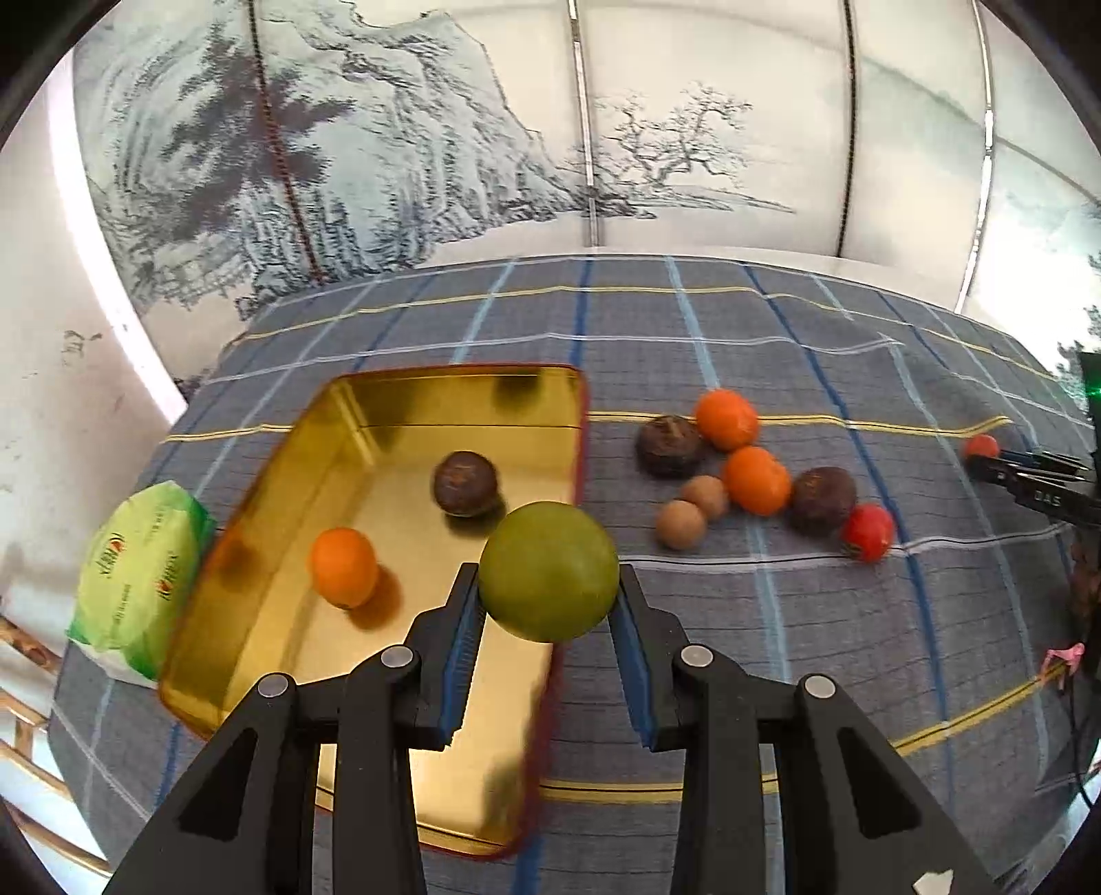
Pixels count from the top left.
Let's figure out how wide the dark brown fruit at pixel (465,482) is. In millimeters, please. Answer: Somewhere near 37mm.
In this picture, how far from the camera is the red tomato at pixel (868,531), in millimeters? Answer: The red tomato at pixel (868,531) sits about 169mm away.
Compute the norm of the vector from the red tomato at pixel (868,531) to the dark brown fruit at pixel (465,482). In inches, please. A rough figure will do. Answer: 8in or so.
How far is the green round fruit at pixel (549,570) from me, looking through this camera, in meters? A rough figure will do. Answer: Roughly 0.09m from the viewpoint.
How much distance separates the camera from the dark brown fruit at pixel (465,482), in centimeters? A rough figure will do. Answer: Maybe 22cm.
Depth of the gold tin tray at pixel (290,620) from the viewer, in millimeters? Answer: I'd say 191mm.
